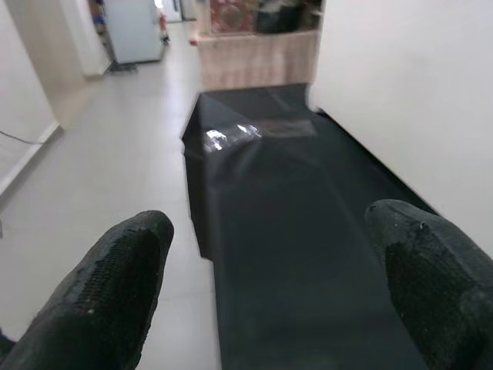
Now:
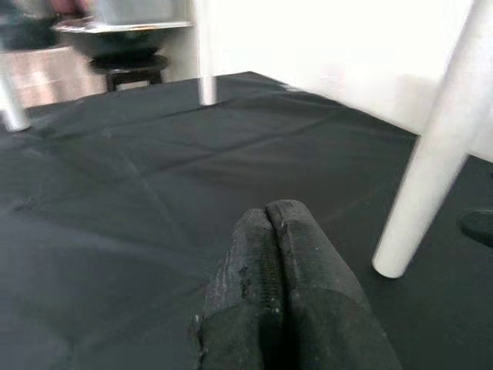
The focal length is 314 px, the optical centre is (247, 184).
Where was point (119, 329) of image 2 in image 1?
out of view
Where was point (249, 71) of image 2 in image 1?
out of view
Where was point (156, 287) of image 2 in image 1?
out of view
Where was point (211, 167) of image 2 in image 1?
out of view
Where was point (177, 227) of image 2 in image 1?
out of view
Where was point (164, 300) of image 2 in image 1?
out of view
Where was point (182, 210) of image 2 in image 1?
out of view
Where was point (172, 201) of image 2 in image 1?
out of view
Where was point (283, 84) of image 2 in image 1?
out of view
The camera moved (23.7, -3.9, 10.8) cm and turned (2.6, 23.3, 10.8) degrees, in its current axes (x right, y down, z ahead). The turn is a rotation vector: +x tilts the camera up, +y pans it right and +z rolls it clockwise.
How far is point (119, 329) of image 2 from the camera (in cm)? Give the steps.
Match in image 1: out of view, so can't triangulate
Depth: about 21.6 cm
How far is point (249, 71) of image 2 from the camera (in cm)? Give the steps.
Match in image 1: out of view, so can't triangulate
Depth: about 85.1 cm
